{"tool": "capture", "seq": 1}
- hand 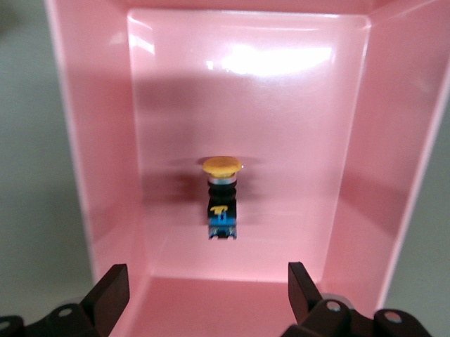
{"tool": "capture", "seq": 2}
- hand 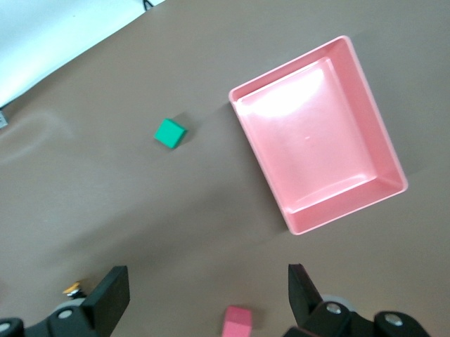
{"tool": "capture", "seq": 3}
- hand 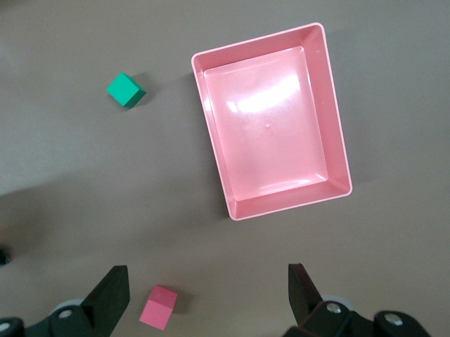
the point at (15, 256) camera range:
65 cm.
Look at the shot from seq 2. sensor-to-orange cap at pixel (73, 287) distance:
69 cm.
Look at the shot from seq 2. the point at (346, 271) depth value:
66 cm.
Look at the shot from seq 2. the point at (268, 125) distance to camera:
62 cm.
